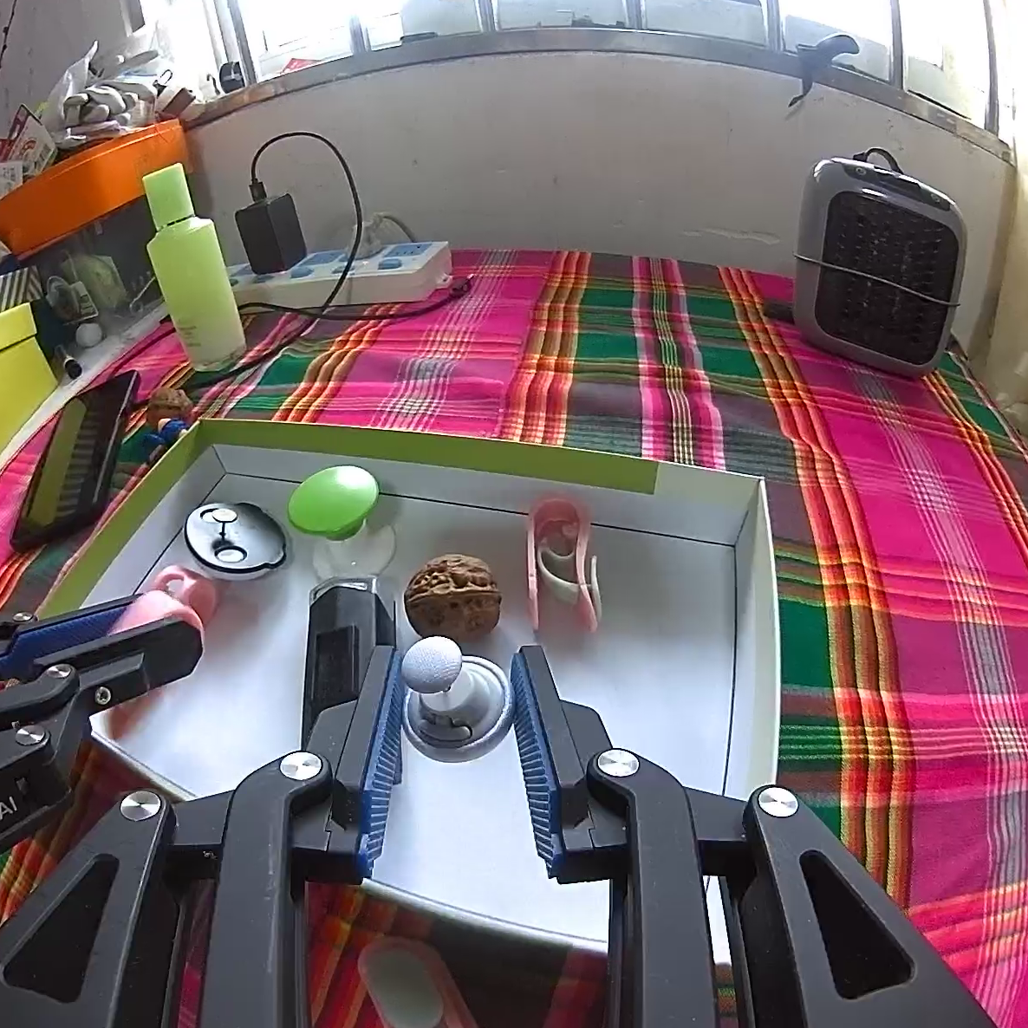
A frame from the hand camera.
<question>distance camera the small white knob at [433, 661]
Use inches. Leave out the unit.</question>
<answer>3.9</answer>
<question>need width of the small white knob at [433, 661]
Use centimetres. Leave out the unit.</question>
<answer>1.2</answer>
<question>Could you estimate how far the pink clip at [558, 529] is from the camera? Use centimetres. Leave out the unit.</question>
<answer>18.0</answer>
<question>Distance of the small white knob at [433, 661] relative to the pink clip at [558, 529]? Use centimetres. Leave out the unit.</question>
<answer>9.3</answer>
